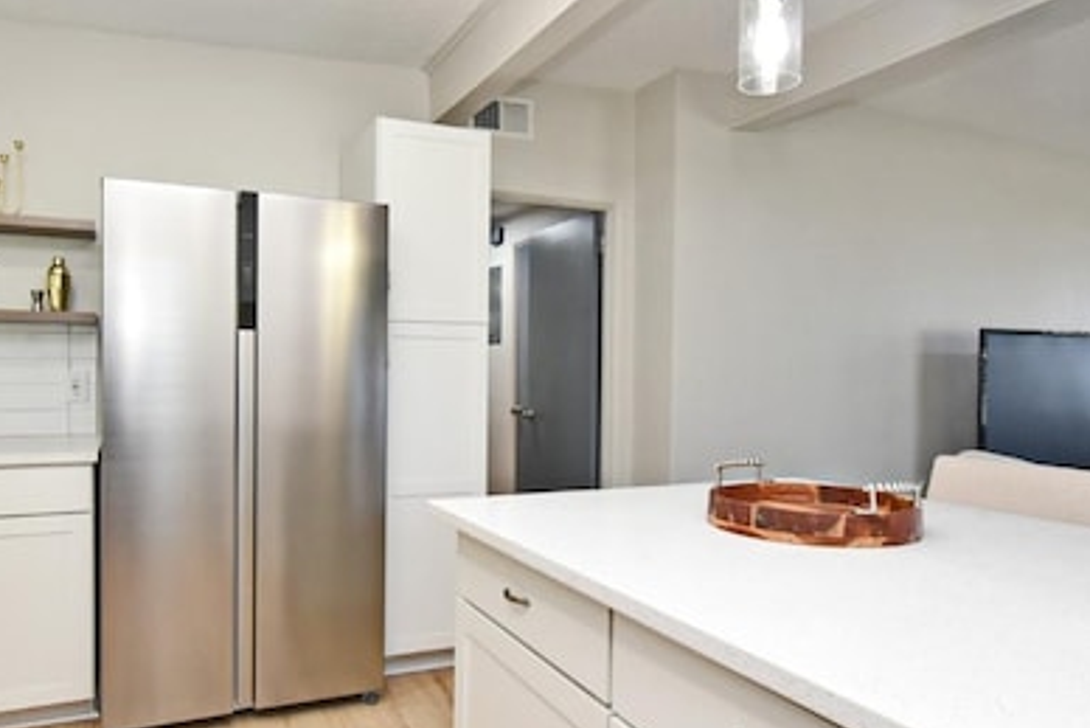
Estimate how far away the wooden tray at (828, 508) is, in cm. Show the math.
Edge pixels: (709, 491), (922, 525)
Actual span ≈ 38.5 cm
Span in pixels = √((922 − 709)² + (525 − 491)²) = 216 px
Focal length ≈ 800 px
Distance from the camera = focal length × actual span / span in pixels = 800 × 38.5 / 216 = 142.6 cm
